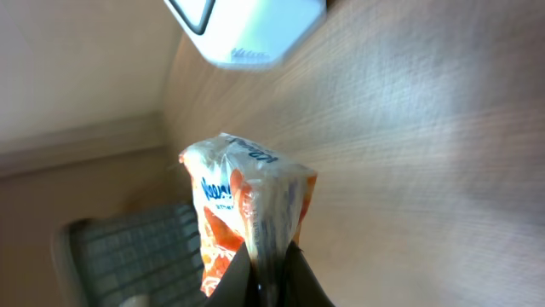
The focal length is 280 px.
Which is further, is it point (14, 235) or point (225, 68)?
point (14, 235)

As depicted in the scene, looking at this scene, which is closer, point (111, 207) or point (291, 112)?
point (291, 112)

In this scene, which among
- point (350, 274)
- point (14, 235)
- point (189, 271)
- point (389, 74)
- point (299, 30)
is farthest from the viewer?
point (14, 235)

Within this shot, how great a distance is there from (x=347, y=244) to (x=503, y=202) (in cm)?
12.4

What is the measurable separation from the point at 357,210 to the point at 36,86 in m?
0.59

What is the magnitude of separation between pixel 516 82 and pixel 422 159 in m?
0.05

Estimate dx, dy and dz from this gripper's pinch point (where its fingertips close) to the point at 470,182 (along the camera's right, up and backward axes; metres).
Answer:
(0.095, 0.021, -0.034)

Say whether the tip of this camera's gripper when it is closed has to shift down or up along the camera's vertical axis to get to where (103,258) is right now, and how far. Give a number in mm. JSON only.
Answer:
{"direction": "down", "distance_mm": 167}

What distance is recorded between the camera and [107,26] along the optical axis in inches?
15.67

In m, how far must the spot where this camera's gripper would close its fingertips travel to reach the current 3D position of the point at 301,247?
0.22

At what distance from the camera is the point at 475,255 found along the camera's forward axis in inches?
5.33

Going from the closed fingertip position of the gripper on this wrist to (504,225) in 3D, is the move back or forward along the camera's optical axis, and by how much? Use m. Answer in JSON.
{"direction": "forward", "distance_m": 0.026}

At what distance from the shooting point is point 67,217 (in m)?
0.81

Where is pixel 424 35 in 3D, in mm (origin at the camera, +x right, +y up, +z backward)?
(73, 55, -129)

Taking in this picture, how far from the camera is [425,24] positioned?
0.13 m

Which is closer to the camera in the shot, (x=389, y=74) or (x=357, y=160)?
(x=389, y=74)

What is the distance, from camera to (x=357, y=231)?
0.690 feet

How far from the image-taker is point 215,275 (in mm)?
126

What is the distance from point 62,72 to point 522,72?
23.78 inches

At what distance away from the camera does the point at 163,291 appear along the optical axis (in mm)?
568

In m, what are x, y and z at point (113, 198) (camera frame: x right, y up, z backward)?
(-0.494, -0.144, -0.868)

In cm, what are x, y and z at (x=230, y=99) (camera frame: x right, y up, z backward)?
(-5.2, 7.1, -36.6)

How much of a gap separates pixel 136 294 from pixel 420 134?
23.59 inches

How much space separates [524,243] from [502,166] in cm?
3.4

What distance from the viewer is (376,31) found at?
151 mm

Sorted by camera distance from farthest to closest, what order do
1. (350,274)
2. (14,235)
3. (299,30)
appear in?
1. (14,235)
2. (350,274)
3. (299,30)

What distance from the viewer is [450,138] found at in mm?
132
